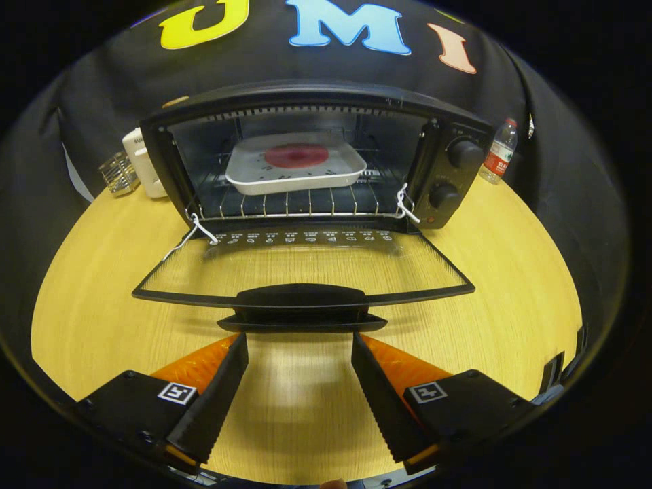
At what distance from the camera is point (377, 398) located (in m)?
0.08

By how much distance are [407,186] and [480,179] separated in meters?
0.33

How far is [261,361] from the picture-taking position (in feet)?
0.48

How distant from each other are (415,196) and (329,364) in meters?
0.18

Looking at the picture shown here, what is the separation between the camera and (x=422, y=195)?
7.34 inches

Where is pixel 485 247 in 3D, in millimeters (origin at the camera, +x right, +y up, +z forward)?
(214, -4, 234)

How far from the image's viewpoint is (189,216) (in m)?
0.18

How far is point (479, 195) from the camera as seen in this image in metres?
0.32

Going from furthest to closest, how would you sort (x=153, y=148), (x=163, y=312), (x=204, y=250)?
(x=204, y=250) > (x=163, y=312) > (x=153, y=148)

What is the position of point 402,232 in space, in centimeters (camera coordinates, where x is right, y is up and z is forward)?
(8.8, 1.6, 24.0)

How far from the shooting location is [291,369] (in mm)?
143

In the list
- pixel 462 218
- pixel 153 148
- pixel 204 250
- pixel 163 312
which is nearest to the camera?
pixel 153 148

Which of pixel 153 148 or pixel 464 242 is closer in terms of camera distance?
pixel 153 148

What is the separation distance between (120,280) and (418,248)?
1.206 ft

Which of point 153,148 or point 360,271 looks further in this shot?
point 360,271

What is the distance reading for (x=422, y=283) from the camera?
7.72 inches

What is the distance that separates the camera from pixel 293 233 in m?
0.23

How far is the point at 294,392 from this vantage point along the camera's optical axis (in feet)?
0.42

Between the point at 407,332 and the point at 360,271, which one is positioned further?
the point at 360,271

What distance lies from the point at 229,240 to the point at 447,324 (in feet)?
0.81

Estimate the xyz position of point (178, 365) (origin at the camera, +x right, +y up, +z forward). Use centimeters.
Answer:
(-7.5, -7.4, 7.7)

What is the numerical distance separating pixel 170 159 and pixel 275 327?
0.17 meters

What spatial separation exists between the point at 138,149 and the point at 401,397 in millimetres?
381
